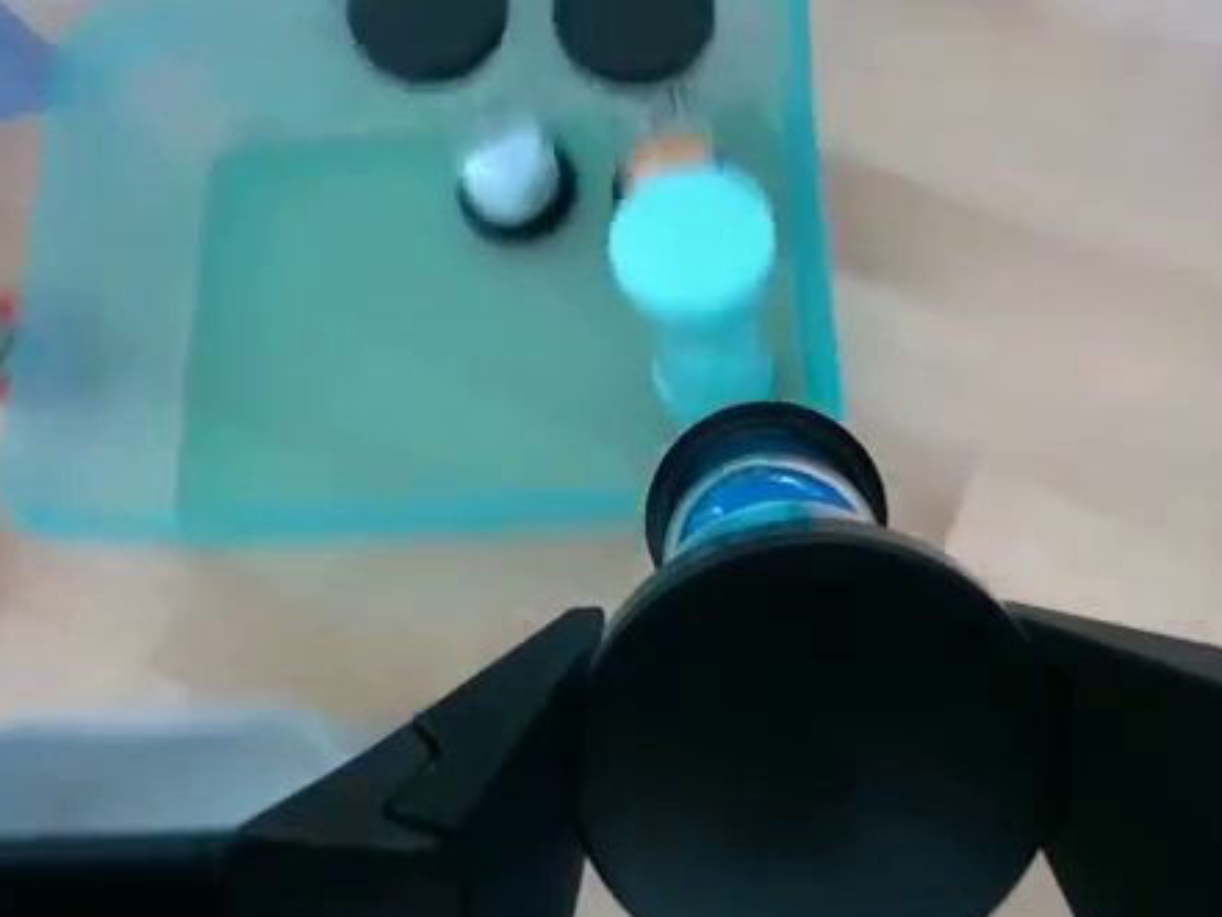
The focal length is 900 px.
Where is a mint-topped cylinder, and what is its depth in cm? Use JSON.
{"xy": [699, 256], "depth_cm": 23.4}
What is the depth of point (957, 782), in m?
0.085
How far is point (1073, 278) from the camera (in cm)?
33.2
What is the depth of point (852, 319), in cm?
33.4
